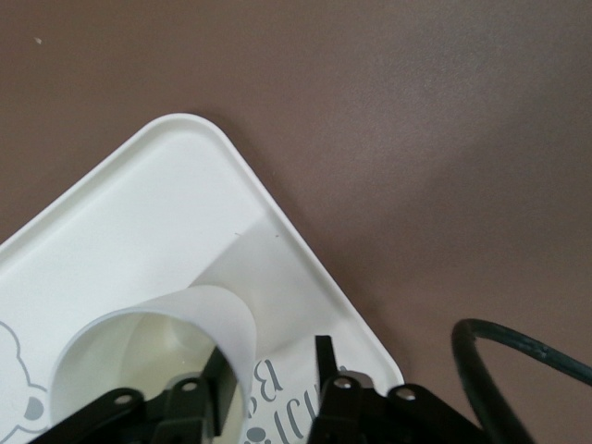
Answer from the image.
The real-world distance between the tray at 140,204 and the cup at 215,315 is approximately 0.091 m.
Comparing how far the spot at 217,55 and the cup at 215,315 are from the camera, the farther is the spot at 217,55.
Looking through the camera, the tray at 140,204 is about 0.212 m away.
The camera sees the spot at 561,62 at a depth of 0.194 m.
